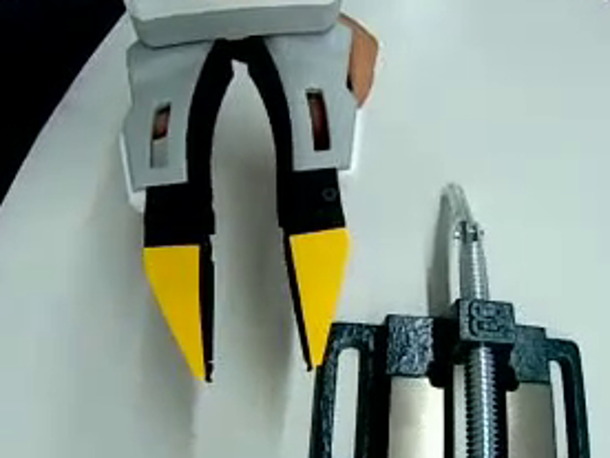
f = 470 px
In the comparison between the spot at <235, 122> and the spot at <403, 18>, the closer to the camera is the spot at <235, 122>.
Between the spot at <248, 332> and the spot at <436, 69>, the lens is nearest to the spot at <248, 332>.
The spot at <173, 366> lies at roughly 0.219 metres from the camera.
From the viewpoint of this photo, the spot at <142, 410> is 0.206 metres away.
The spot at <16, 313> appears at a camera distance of 0.240 metres.
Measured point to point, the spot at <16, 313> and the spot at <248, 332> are 0.147 metres apart.
